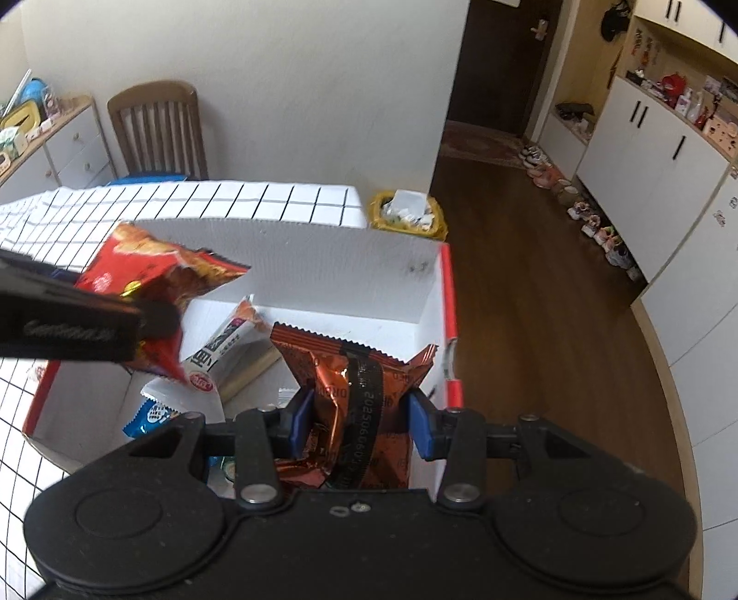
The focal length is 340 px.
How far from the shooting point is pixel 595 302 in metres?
1.348

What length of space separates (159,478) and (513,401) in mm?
1150

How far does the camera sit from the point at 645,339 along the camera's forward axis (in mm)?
1218

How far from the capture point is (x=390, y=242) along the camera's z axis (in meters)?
0.250

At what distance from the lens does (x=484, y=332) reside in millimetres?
1200

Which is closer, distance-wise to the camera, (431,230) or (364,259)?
(364,259)

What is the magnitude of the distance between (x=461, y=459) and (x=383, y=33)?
1.046 metres

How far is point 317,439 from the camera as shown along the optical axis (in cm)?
11.7

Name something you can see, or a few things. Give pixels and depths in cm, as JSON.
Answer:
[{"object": "copper-brown packet", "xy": [365, 406], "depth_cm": 11.6}]

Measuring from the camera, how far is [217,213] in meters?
0.401

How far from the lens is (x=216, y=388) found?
21.9 centimetres

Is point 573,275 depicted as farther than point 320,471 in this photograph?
Yes

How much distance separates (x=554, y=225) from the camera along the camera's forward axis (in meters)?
1.673

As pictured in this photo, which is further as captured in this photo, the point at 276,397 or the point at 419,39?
the point at 419,39

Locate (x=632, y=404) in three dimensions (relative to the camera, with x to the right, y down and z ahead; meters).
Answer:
(1.091, 0.361, 1.036)

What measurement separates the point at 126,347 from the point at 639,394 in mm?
1601

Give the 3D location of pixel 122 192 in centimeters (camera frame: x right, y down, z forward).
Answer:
(-38.6, -19.7, 42.8)

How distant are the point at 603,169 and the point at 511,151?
80.6cm
